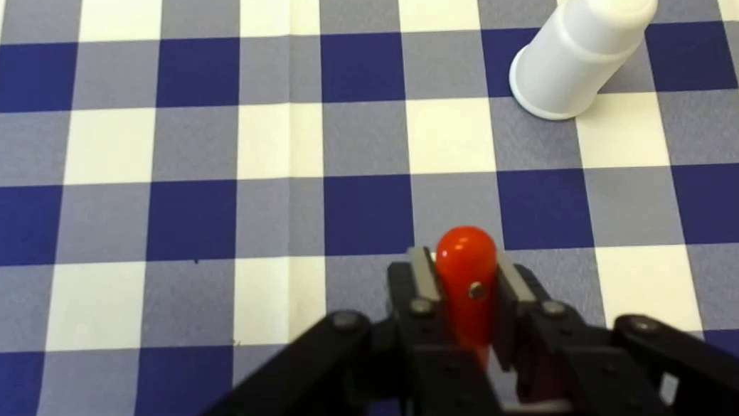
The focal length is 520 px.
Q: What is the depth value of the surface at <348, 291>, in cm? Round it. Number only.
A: 25
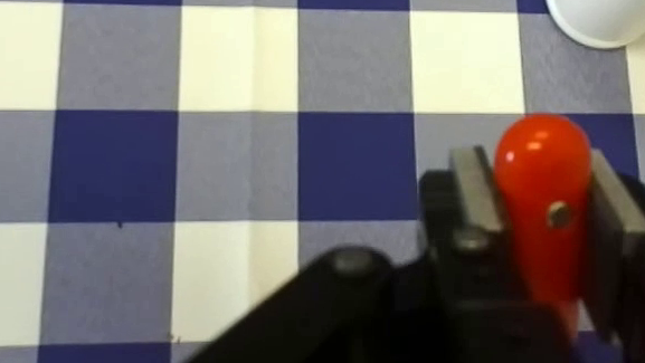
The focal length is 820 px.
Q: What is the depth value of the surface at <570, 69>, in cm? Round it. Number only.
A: 32
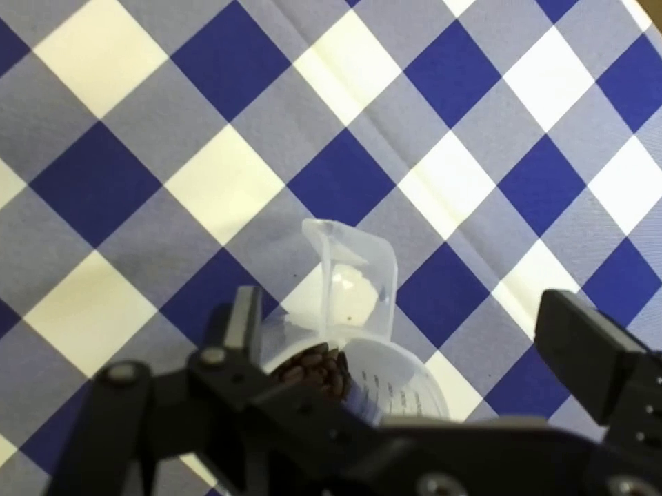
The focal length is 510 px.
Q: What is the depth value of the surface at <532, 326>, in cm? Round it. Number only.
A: 30
